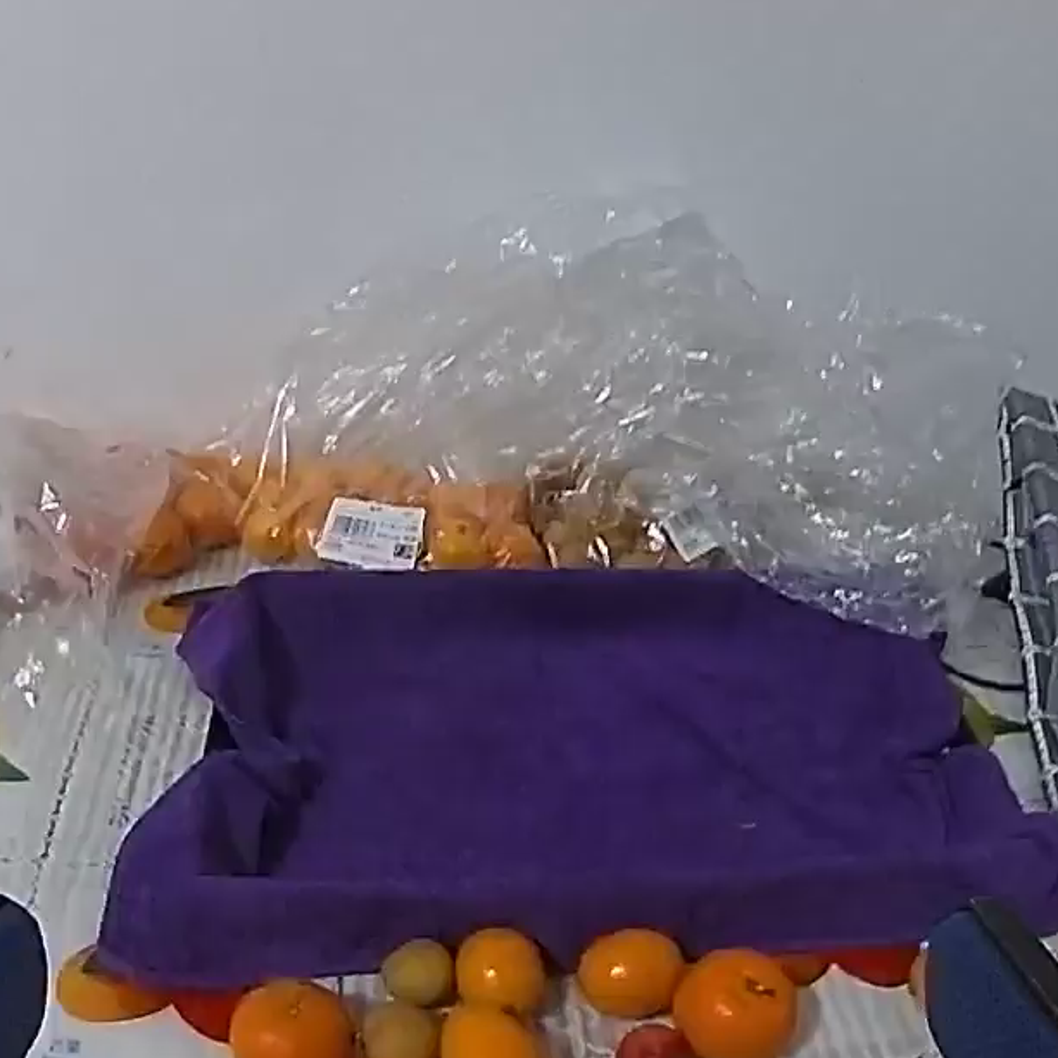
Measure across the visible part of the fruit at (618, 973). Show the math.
Real size ≈ 3.7 cm
Endpoints: (575, 973), (682, 973)
Size in pixels = 682 - 575 = 107 px
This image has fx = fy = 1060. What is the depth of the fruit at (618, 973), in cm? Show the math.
Depth = focal length · real size / size in pixels = 1060 · 3.7 / 107 = 36.7 cm
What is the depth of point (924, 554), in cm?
52.9
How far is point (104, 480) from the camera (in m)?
0.562
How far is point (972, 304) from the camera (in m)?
0.668
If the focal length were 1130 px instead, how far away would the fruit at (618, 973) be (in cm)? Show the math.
Depth = focal length · real size / size in pixels = 1130 · 3.7 / 107 = 39.1 cm
